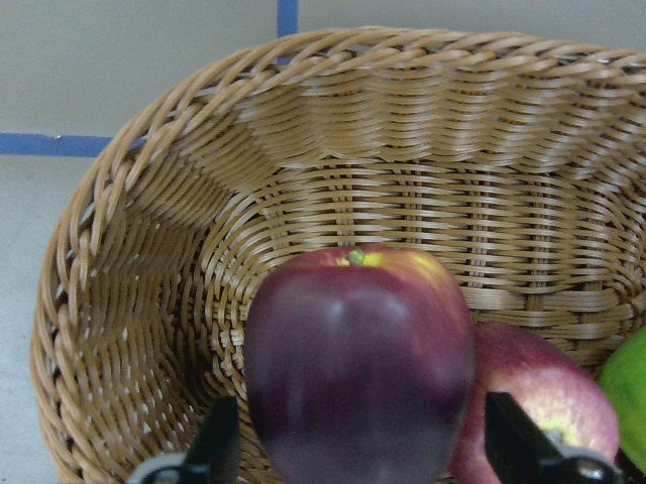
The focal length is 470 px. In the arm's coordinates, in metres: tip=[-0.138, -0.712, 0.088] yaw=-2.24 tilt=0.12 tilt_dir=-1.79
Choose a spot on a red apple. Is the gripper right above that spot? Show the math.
Red apple: at (359, 362)
Where the gripper would land: (359, 410)
Gap right in the picture ≈ -0.001 m
Gap up in the picture ≈ 0.019 m
Picture right, in the arm's axes = (cos(yaw), sin(yaw)) = (cos(-2.24), sin(-2.24)) = (-0.620, -0.784)
Picture up, in the arm's axes = (-sin(yaw), cos(yaw)) = (0.784, -0.620)
Move = gap right × picture right + gap up × picture up = -0.001 × (-0.620, -0.784) + 0.019 × (0.784, -0.620) = (0.016, -0.011) m
Target = tip + move = (-0.138, -0.712) + (0.016, -0.011) = (-0.122, -0.723) m
Length of the move = √(0.016² + (-0.011)²) = 0.019 m
Lined up (within 0.02 m)? 0.019 < 0.02, so yes
